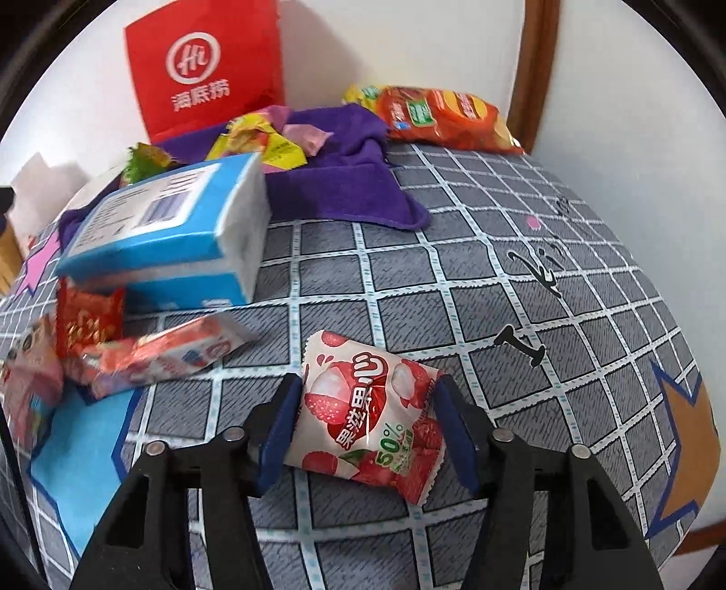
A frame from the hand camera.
> Figure out whether the lychee snack pouch at (x=370, y=411) or the spot at pixel (x=405, y=281) is nearer the camera. Tell me briefly.
That would be the lychee snack pouch at (x=370, y=411).
> What's the depth to the spot at pixel (x=367, y=248)? Tell me briefly.
Depth: 178 mm.
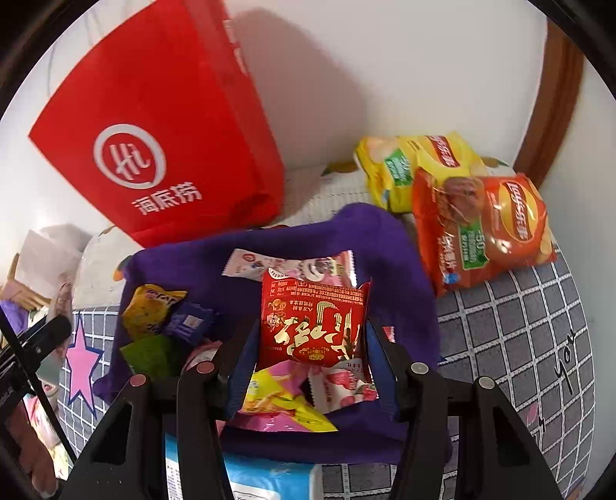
> Figure out whether the yellow-and-pink bag at (x=285, y=403) or the red packet at (x=314, y=323) is nearer the camera. Tell me briefly.
That would be the red packet.
> What's the depth to the spot at pixel (x=300, y=379)? Tell me briefly.
Depth: 144 mm.
